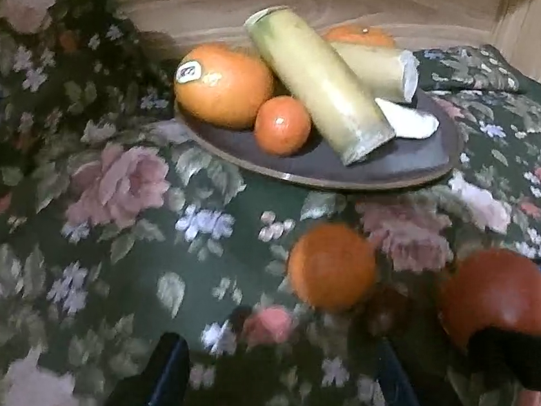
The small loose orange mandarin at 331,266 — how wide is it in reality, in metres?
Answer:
0.037m
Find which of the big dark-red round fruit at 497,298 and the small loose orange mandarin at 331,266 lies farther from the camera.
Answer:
the small loose orange mandarin
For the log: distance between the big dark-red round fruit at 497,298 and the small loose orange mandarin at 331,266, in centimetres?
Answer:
6.6cm
